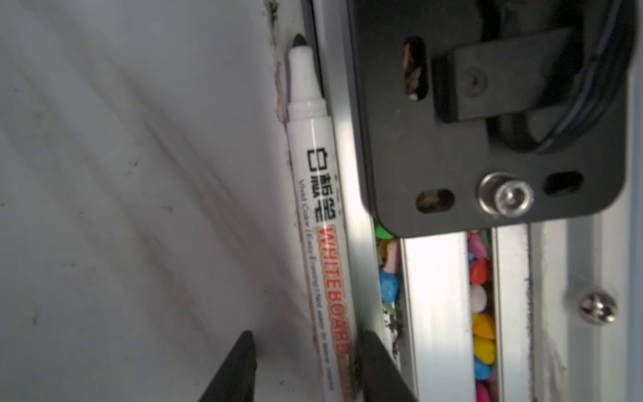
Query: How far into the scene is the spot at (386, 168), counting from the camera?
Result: Its depth is about 8.1 centimeters.
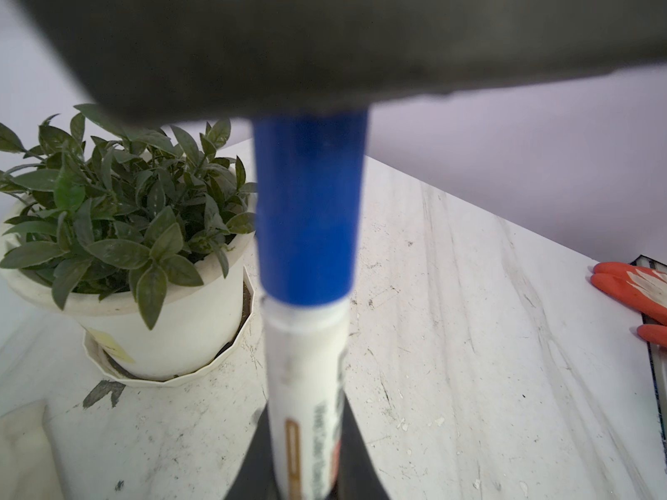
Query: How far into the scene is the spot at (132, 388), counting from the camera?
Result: Its depth is about 24.1 centimeters.
